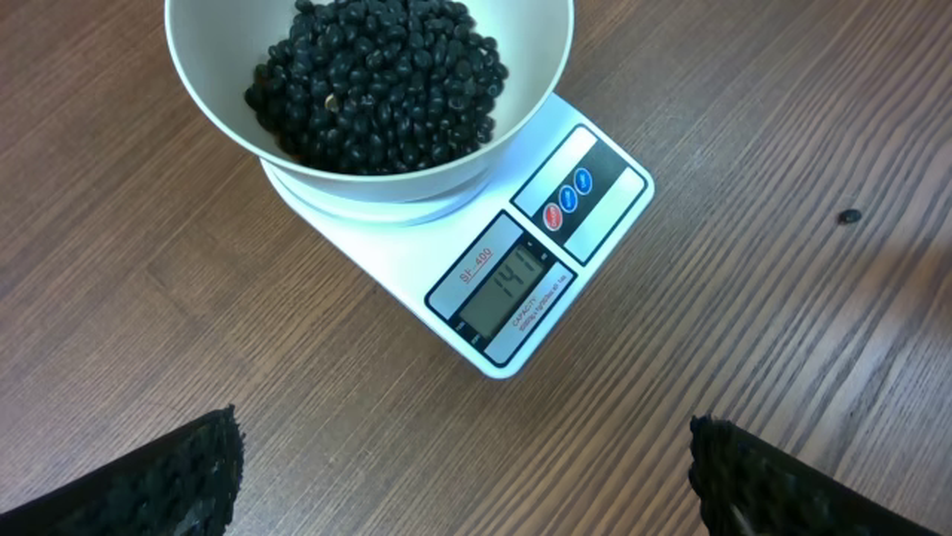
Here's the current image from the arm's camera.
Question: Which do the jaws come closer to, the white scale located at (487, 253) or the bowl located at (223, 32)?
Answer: the white scale

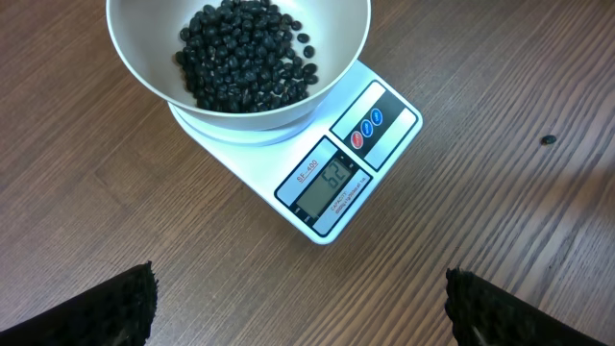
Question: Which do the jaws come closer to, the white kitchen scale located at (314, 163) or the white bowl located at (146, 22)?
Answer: the white kitchen scale

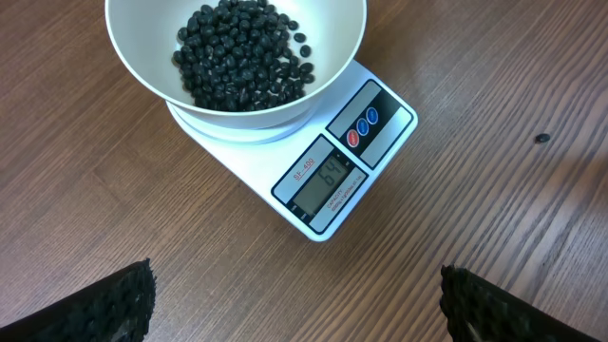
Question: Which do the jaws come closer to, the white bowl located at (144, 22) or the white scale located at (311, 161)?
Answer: the white scale

